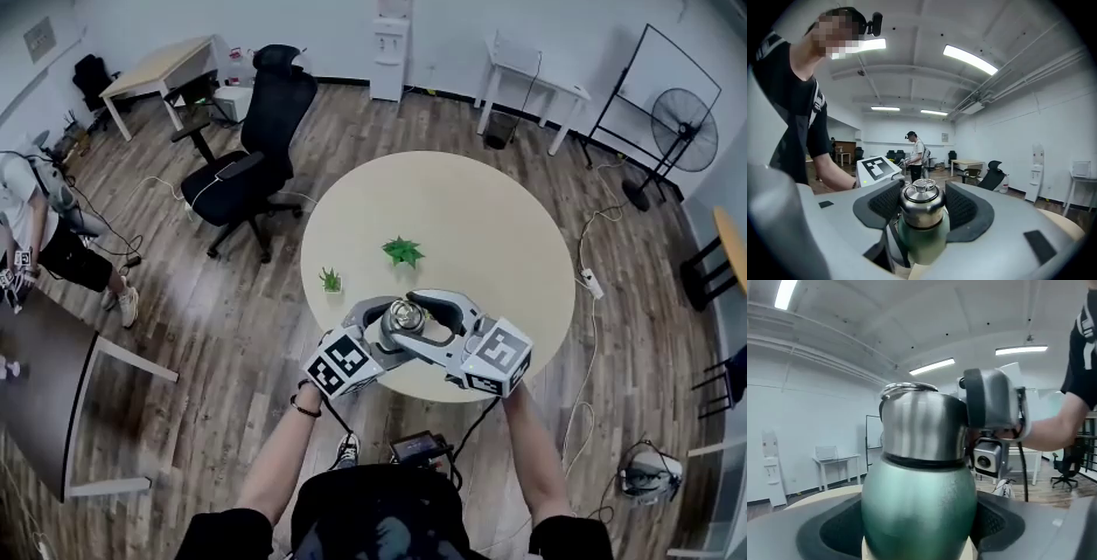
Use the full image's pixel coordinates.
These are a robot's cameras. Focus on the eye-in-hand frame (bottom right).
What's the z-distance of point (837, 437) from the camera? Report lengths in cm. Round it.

roughly 228 centimeters

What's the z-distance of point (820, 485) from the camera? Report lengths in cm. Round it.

roughly 169 centimeters

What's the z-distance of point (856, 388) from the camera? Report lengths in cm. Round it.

roughly 287 centimeters

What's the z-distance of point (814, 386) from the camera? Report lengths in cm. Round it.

roughly 188 centimeters

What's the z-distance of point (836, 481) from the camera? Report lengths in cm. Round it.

roughly 205 centimeters

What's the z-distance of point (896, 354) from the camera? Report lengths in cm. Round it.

roughly 345 centimeters

